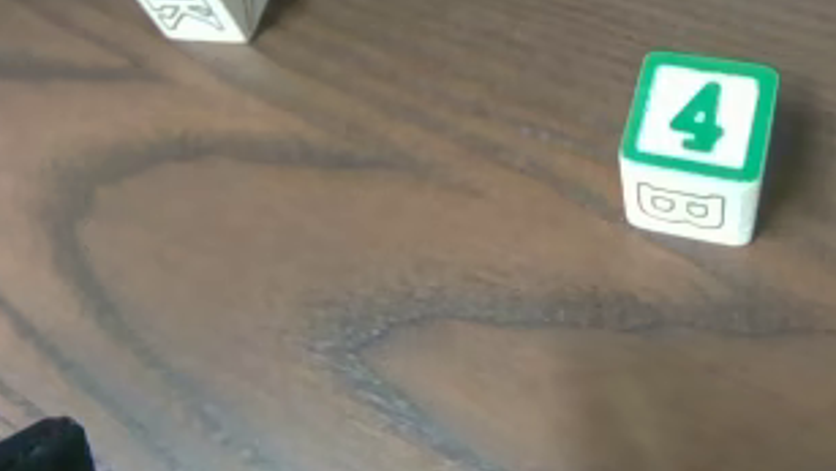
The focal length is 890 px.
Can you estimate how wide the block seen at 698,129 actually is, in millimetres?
Looks like 29 millimetres.
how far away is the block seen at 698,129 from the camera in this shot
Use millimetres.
Estimated at 187 millimetres.
